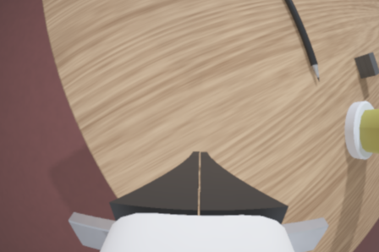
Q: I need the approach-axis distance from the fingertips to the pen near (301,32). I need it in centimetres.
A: About 10.7 cm along the axis.
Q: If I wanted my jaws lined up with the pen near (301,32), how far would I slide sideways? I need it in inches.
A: Just about 5.0 in to the right.
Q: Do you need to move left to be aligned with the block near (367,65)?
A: Nope
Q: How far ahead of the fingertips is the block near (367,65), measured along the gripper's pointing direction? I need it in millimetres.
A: 113 mm more.
